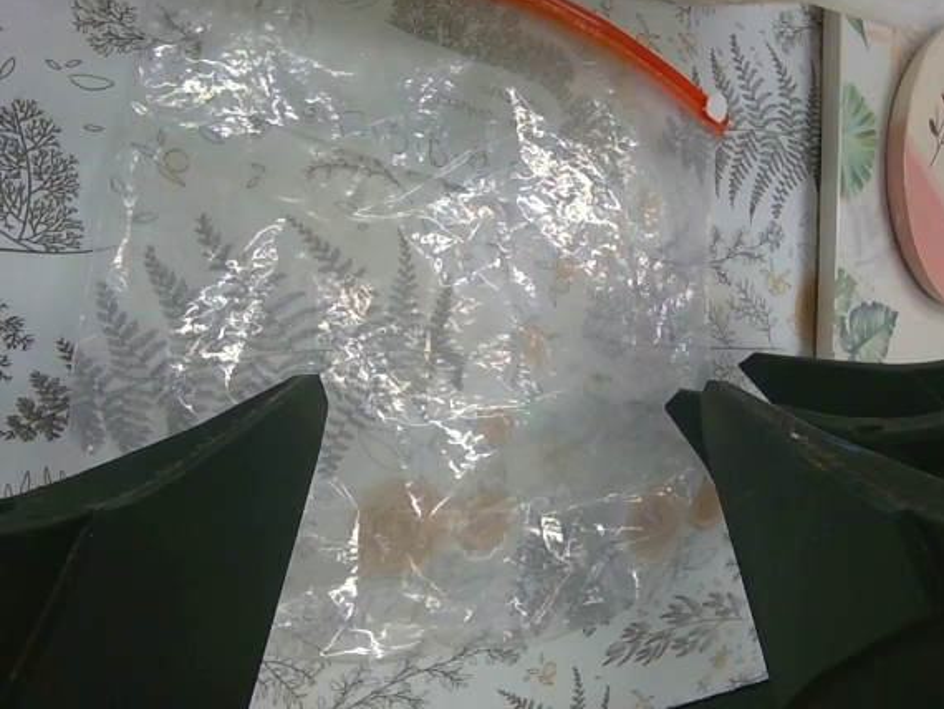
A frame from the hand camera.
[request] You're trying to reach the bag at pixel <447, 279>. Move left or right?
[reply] left
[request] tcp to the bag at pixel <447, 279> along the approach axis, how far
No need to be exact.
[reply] ~0.10 metres
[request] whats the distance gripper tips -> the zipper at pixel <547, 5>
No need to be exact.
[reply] ~0.21 metres
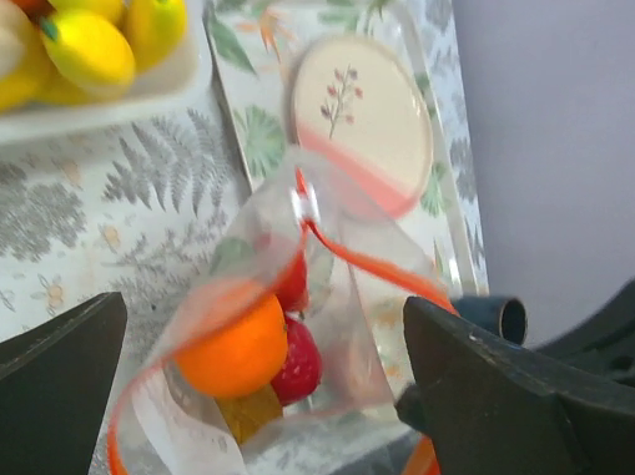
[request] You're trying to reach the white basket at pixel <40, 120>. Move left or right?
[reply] left
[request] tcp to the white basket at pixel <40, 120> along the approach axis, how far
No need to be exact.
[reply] ~0.14 metres
